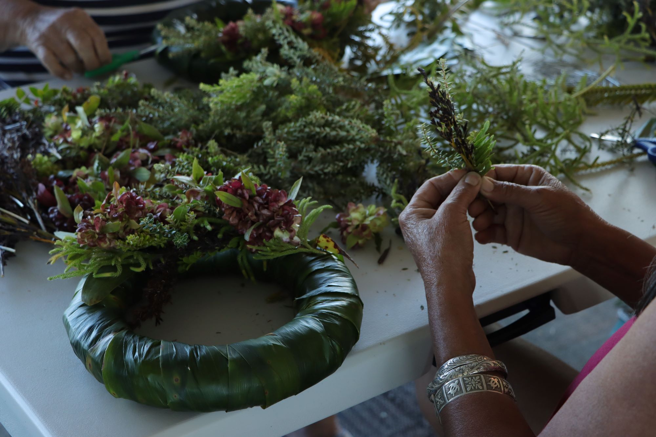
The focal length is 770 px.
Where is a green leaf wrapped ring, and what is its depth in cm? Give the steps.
Position in the image: (223, 363)
Opposite edges: (82, 361), (360, 321)
Size in pixels = √((360 − 82)² + (361 − 321)²) = 281 px
Real size ≈ 27.2 cm
Depth = focal length × real size / size in pixels = 770 × 27.2 / 281 = 74.5 cm
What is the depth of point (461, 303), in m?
0.810
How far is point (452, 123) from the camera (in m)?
0.833
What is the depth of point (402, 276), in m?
0.933
